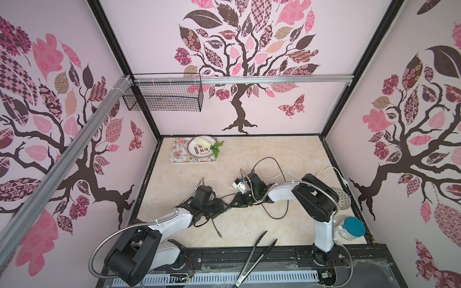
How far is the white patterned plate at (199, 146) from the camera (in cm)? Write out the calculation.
Actual size ~ 16.1 cm
Opposite edges: (187, 146), (211, 146)
Size in pixels = 211 - 187 = 24 px
Focal length ~ 170 px
Depth = focal length * actual size / size in pixels = 170 * 16.1 / 24 = 114.0 cm
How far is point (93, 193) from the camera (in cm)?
69.3
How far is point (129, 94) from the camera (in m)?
0.872
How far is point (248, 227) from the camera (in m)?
0.842
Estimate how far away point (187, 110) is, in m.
0.893
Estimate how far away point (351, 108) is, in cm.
106.0
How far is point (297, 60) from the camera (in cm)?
89.6
